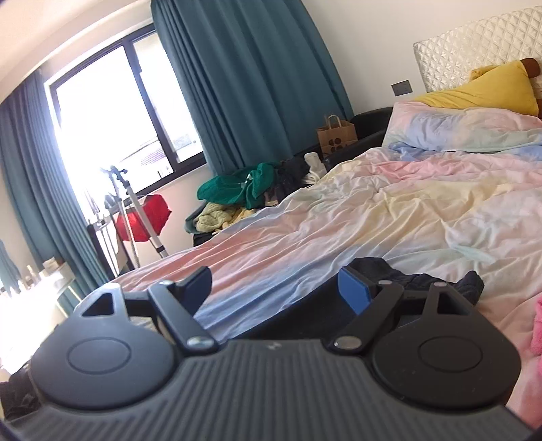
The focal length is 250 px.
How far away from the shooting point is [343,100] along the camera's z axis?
209.0 cm

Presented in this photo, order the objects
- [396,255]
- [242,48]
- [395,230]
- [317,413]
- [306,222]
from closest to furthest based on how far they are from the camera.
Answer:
[317,413] < [396,255] < [395,230] < [306,222] < [242,48]

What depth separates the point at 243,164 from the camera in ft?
6.377

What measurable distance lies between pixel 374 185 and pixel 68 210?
86.45 inches

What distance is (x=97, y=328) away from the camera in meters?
0.053

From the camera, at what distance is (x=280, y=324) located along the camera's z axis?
0.348m

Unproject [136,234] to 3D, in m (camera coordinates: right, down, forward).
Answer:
(-0.880, 0.149, 1.415)

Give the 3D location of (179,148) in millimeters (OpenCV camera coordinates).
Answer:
(-820, -535, 1990)

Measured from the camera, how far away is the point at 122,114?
1.811m

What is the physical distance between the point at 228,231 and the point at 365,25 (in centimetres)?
169.1

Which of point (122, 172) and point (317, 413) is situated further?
point (122, 172)

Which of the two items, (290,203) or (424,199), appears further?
(290,203)

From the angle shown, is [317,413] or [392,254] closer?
[317,413]

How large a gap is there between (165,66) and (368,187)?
6.612 feet

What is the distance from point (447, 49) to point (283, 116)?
4.517ft

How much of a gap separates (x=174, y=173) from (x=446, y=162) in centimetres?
192.5

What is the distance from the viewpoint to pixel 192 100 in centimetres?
172.3

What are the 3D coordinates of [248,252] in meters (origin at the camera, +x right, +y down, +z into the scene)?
(-0.076, 0.114, 0.682)

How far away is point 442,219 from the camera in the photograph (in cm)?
43.5

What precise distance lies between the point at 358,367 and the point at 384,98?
2.034 m

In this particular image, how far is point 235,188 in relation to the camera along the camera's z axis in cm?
176.4

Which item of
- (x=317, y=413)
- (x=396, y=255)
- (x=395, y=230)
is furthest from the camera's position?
(x=395, y=230)

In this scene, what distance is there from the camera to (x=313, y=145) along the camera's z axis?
205.7cm
